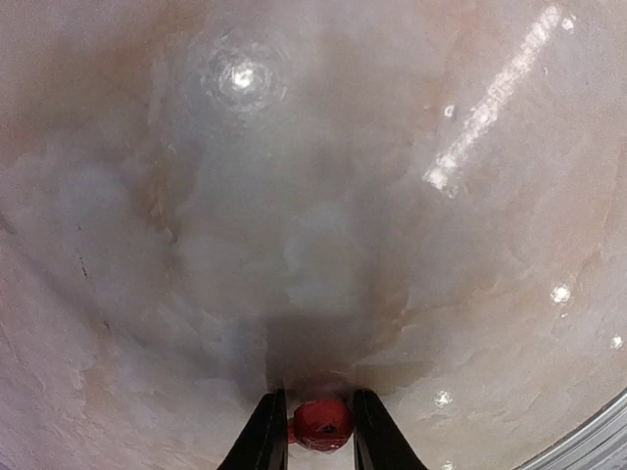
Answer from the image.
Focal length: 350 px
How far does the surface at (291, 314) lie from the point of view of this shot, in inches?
3.1 inches
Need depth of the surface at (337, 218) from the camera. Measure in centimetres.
6.7 centimetres
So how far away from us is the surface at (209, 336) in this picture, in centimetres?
8.5 centimetres
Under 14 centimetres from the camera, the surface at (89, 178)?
Yep
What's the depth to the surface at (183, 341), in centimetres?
8.6 centimetres
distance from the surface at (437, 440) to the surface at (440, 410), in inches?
0.8 inches
